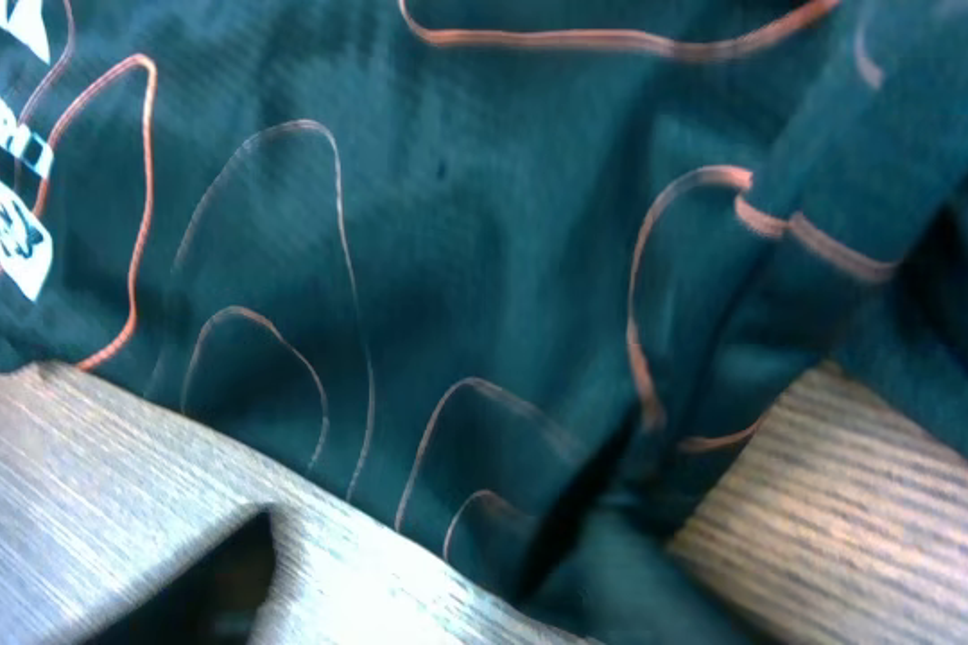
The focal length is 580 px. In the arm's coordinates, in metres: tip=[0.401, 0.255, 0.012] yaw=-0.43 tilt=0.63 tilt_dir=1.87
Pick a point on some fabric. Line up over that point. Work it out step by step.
Fabric: pixel (407, 214)
Where the gripper would land: (482, 503)
Offset right in the image ≈ -0.014 m
Offset up in the image ≈ 0.056 m
Image right, in the arm's axes = (cos(yaw), sin(yaw)) = (cos(-0.43), sin(-0.43)) = (0.909, -0.417)
Image up, in the arm's axes = (-sin(yaw), cos(yaw)) = (0.417, 0.909)
Move = offset right × image right + offset up × image up = -0.014 × (0.909, -0.417) + 0.056 × (0.417, 0.909) = (0.011, 0.057) m
New position = tip + move = (0.401, 0.255) + (0.011, 0.057) = (0.412, 0.312) m
Distance to move = √(0.011² + 0.057²) = 0.058 m
Lined up before moving (within 0.02 m)? 0.058 ≥ 0.02, so no
